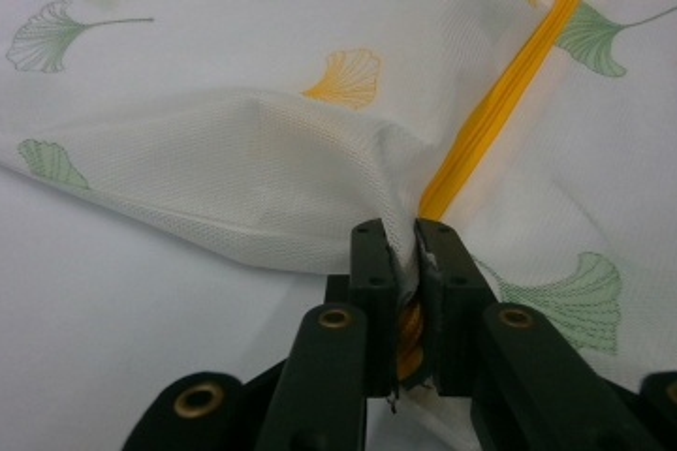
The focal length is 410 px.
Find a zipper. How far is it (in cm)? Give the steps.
Position in the image: (495, 113)
Edge pixels: (484, 98), (511, 116)
Apparent span = √((511 − 484)² + (116 − 98)²) = 32 px
Actual span ≈ 1.2 cm
Distance = focal length × actual span / apparent span = 410 × 1.2 / 32 = 15.4 cm
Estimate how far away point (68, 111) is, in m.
0.16
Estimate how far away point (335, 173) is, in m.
0.11
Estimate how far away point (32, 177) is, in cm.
14.0
